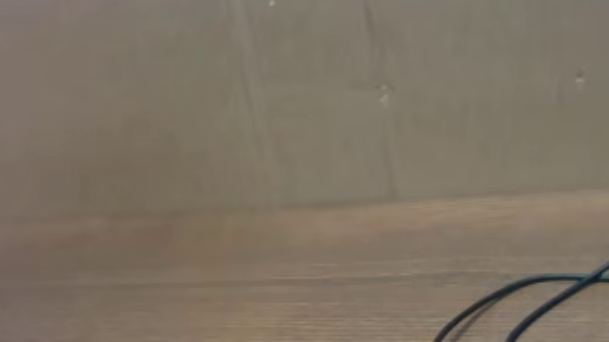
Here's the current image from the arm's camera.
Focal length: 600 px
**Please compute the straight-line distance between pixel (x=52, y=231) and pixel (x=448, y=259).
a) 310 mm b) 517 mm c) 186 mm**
b) 517 mm

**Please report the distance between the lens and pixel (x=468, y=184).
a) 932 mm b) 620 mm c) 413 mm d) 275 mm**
b) 620 mm

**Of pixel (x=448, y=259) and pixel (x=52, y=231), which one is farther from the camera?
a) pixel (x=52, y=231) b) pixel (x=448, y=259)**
a) pixel (x=52, y=231)

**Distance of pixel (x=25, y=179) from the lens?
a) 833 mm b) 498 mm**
a) 833 mm

